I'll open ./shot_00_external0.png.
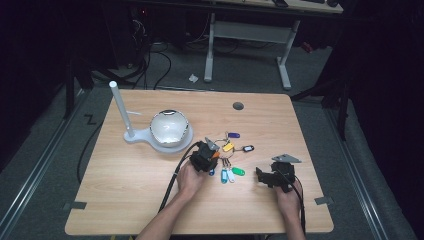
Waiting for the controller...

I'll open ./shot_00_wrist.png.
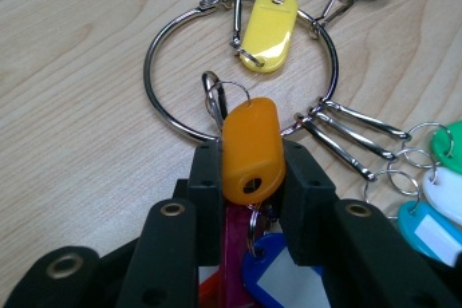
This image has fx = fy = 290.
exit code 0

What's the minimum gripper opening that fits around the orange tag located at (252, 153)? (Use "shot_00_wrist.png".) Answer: Approximately 18 mm.
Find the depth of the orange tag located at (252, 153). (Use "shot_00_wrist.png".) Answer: Roughly 84 mm.
